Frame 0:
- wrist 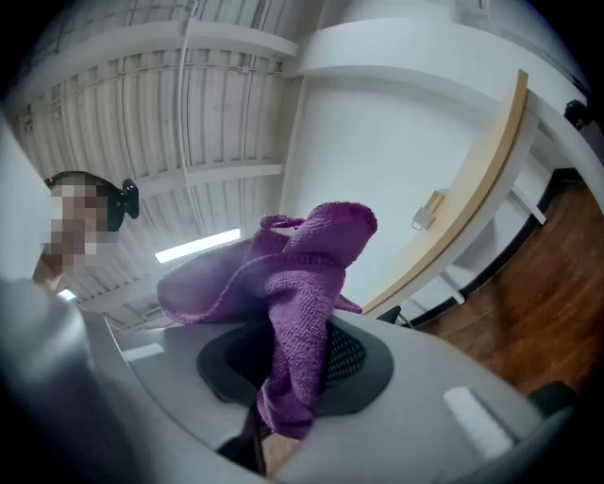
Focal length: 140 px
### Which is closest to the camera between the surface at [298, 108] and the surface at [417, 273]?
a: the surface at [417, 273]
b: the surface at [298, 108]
a: the surface at [417, 273]

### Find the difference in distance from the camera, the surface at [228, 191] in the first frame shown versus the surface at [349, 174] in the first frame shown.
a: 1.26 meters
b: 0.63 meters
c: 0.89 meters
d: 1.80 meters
b: 0.63 meters

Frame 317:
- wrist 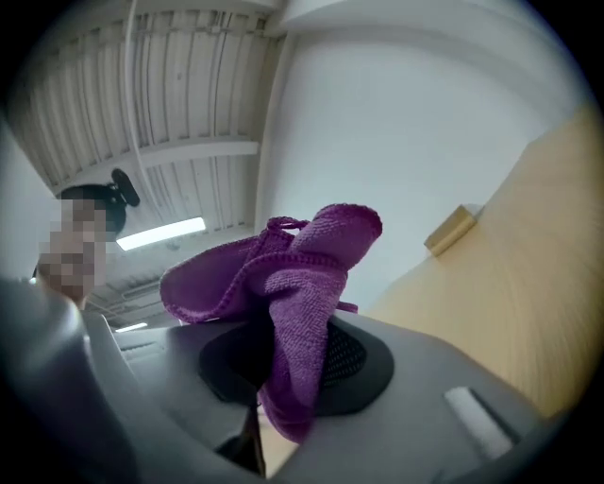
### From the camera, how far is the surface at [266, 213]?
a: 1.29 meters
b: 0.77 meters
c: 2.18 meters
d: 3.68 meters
c: 2.18 meters

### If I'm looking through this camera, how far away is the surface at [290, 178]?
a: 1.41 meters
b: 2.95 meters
a: 1.41 meters

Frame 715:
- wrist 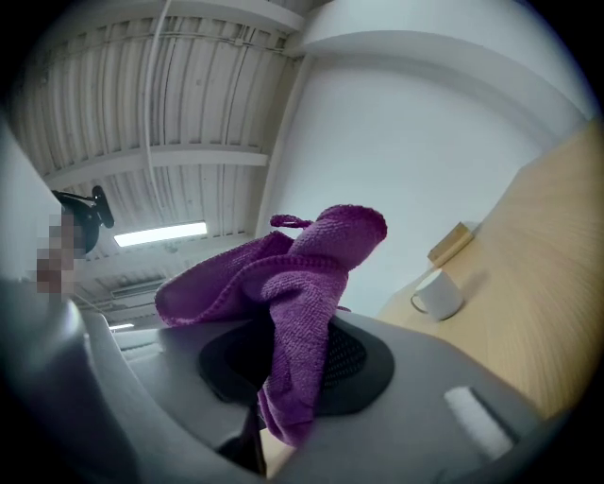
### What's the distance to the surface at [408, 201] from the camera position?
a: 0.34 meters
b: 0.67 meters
b: 0.67 meters

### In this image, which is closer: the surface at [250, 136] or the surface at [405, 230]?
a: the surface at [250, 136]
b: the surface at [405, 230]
b: the surface at [405, 230]

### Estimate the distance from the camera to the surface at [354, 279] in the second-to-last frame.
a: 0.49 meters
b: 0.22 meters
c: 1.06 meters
c: 1.06 meters

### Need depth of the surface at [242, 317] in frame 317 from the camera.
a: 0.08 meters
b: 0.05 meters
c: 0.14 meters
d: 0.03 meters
a: 0.08 meters

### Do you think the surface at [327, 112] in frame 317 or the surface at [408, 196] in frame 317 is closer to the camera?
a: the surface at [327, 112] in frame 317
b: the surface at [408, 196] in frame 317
b: the surface at [408, 196] in frame 317

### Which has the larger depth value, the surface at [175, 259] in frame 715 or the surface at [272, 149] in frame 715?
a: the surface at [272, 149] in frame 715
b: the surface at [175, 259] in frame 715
b: the surface at [175, 259] in frame 715

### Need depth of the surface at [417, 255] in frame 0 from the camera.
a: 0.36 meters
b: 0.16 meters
a: 0.36 meters

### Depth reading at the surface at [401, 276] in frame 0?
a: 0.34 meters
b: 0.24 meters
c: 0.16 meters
a: 0.34 meters

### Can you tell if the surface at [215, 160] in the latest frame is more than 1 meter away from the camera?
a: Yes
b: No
a: Yes

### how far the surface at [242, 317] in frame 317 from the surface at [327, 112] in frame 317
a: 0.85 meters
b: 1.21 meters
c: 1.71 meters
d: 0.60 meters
b: 1.21 meters

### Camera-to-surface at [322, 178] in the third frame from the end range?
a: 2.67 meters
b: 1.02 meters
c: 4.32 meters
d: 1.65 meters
d: 1.65 meters

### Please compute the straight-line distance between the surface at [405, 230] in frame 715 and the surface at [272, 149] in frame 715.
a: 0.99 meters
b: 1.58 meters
b: 1.58 meters

